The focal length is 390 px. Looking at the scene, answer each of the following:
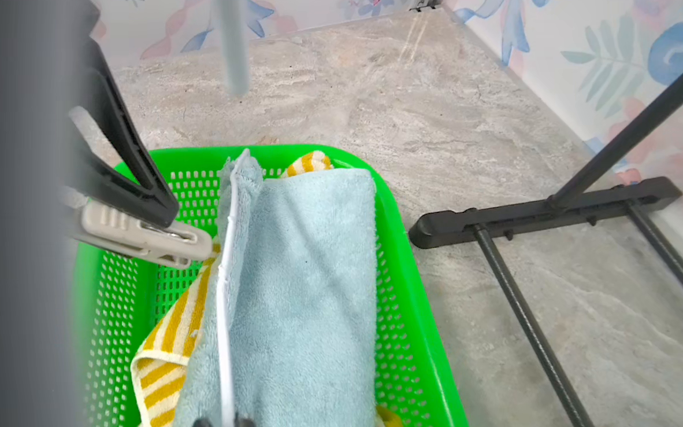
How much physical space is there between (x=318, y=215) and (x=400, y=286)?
81 mm

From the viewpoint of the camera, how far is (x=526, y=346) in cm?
43.3

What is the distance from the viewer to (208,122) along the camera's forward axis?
19.46 inches

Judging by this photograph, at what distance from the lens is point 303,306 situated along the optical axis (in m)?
0.285

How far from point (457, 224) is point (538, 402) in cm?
16.6

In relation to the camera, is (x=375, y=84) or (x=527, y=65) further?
(x=527, y=65)

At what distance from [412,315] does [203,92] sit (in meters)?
0.395

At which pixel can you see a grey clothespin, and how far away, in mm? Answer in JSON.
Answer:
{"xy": [148, 234], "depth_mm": 149}

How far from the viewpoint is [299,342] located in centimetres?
27.5

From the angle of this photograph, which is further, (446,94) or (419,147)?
(446,94)

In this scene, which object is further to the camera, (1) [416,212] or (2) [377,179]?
(1) [416,212]

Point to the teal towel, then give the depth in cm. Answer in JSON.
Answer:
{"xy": [303, 291], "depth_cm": 28.9}

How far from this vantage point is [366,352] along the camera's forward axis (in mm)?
283

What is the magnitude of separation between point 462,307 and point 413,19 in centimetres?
48.2

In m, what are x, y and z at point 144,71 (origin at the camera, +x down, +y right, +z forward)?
(-0.196, -0.288, 0.520)

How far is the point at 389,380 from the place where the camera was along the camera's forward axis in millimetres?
317

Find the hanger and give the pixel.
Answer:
(226, 328)

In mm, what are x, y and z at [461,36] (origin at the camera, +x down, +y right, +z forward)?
(-269, 183, 714)

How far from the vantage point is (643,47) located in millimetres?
569

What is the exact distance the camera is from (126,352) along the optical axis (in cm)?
29.4
